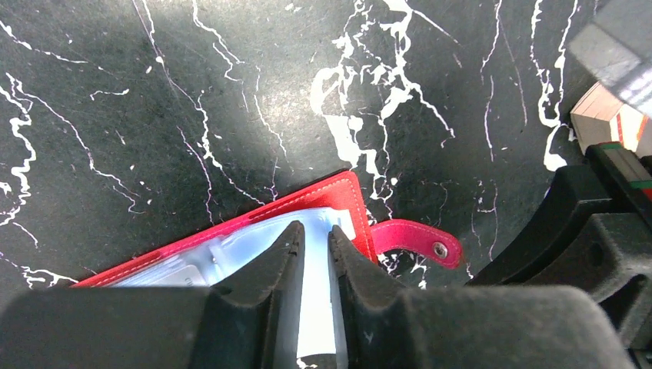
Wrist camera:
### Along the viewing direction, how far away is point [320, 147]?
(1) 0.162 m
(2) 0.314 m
1

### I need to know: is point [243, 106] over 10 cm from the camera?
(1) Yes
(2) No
1

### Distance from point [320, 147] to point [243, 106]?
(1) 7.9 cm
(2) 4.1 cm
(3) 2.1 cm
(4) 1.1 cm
2

